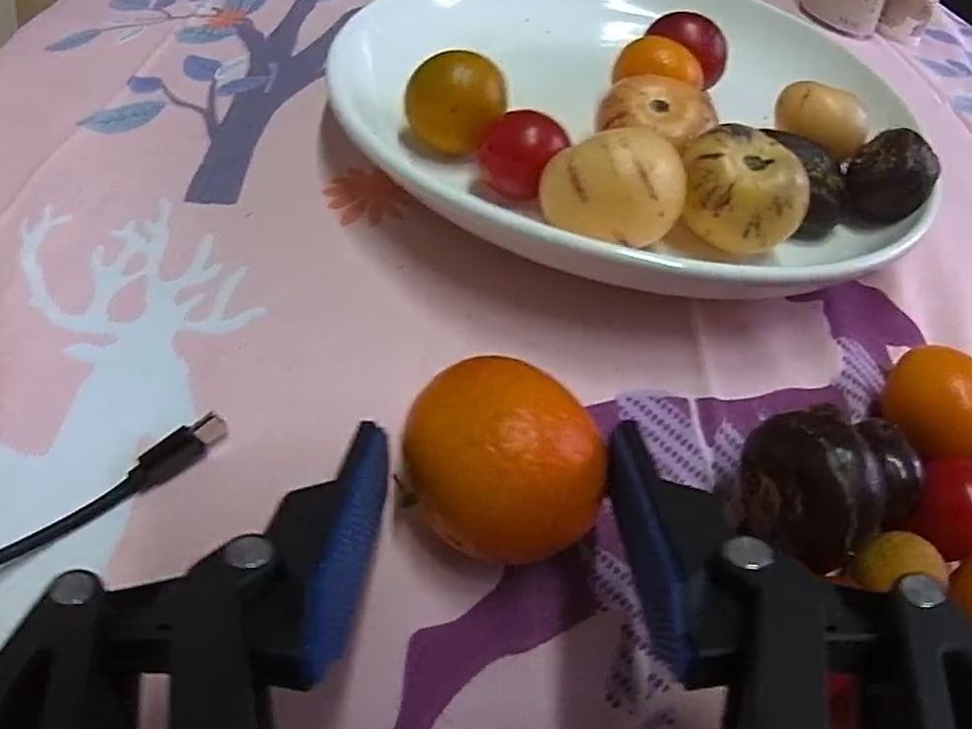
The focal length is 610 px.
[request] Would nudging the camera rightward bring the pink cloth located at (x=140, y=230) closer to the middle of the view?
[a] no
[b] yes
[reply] [a] no
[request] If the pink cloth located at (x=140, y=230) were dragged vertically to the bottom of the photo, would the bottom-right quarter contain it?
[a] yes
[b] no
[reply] [b] no
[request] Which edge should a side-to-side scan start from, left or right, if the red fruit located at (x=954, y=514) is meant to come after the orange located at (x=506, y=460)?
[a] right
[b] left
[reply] [b] left
